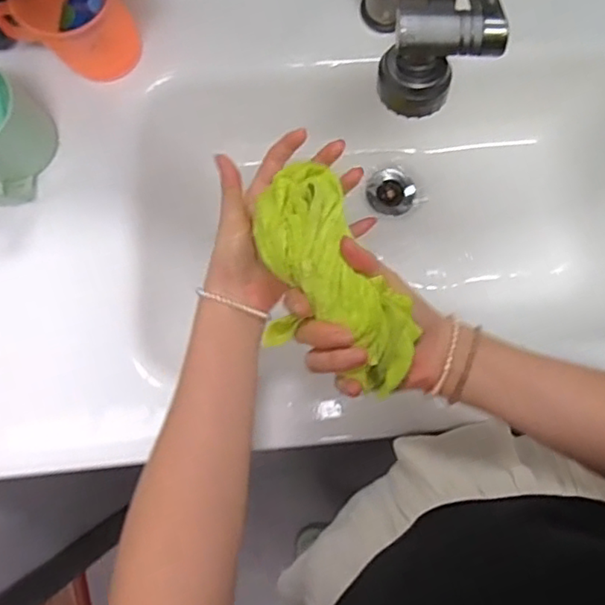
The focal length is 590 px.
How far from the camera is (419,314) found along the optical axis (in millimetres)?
408

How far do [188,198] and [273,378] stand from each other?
8.65 inches

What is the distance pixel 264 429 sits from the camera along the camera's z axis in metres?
0.536

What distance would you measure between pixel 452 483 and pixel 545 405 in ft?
0.289

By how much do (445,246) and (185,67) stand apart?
34.9cm

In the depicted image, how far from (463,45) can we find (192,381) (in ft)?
0.920

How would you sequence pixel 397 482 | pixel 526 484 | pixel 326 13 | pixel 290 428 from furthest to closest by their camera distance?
pixel 326 13 > pixel 290 428 > pixel 397 482 > pixel 526 484

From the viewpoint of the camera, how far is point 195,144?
0.629m

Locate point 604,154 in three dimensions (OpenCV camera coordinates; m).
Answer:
(0.313, -0.152, 0.569)

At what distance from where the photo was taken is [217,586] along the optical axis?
370 mm

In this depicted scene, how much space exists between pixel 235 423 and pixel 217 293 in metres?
0.092

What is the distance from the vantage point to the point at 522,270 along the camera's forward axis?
0.642m

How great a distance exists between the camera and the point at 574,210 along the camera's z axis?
1.969ft

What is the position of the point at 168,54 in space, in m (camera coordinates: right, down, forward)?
(-0.136, -0.254, 0.591)

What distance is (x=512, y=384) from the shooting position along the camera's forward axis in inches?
15.92

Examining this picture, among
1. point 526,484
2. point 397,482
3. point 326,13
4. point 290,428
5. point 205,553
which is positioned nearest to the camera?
point 205,553

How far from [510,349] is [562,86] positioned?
343 millimetres

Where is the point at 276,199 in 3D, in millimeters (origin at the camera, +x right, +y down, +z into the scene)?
(-18, -73, 412)

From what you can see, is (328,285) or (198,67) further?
(198,67)

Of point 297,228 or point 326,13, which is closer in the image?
point 297,228

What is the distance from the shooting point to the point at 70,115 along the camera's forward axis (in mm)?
578

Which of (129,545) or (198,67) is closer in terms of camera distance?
(129,545)

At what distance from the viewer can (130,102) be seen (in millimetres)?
583
